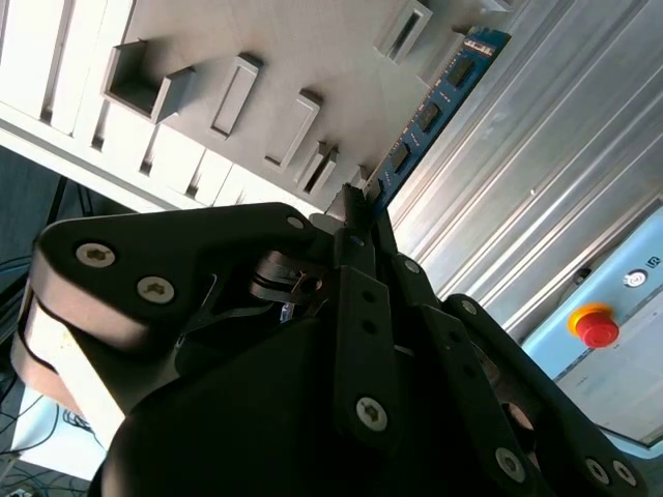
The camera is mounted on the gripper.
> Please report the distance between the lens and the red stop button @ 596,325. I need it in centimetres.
approx. 33cm
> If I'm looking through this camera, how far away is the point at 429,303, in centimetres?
approx. 12cm
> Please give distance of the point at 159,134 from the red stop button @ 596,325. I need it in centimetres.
approx. 38cm
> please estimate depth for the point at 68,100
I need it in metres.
approx. 0.30m
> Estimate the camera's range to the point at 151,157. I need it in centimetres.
approx. 32cm
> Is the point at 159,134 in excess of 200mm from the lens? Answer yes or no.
yes
